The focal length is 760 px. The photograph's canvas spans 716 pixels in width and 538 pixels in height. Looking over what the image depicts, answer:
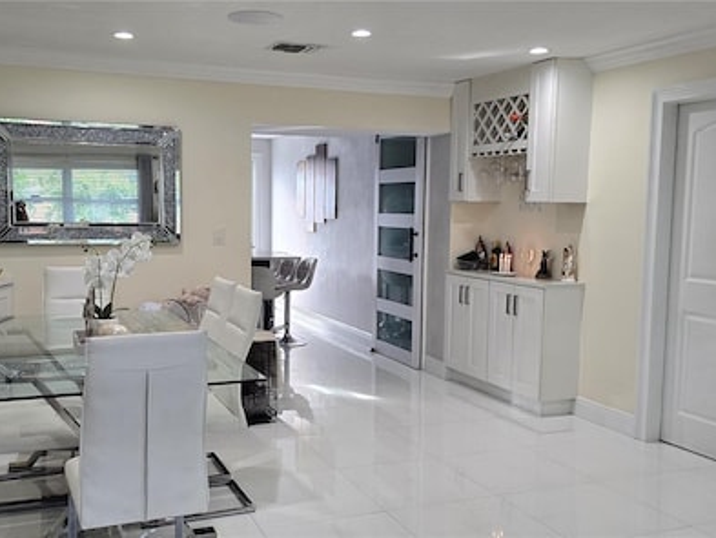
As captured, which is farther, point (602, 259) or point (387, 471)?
point (602, 259)

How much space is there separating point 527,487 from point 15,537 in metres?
2.36

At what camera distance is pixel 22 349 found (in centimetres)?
334

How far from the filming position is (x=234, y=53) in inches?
187

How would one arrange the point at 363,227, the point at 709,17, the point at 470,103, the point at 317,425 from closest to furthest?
the point at 709,17, the point at 317,425, the point at 470,103, the point at 363,227

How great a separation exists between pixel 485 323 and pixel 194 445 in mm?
3395

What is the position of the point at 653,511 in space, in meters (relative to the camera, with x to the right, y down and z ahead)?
(1.34, 1.10, 3.56)

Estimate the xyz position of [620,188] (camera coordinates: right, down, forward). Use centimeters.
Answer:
(161, -49, 480)

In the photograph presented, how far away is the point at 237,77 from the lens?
531 centimetres

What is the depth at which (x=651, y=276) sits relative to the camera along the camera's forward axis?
180 inches

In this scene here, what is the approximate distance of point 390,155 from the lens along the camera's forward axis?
679 cm

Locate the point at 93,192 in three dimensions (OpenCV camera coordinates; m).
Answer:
(-1.76, -0.51, 4.99)

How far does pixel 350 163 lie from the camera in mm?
7536

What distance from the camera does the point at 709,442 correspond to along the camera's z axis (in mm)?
4369

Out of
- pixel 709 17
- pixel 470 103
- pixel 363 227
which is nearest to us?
pixel 709 17

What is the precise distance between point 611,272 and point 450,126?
180cm

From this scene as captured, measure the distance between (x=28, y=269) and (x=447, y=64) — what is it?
3061mm

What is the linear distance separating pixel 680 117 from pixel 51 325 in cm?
368

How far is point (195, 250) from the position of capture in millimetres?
5309

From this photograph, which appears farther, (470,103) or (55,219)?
(470,103)

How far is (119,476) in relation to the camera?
7.96ft

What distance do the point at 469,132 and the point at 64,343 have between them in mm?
3494

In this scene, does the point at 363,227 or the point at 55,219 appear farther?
the point at 363,227
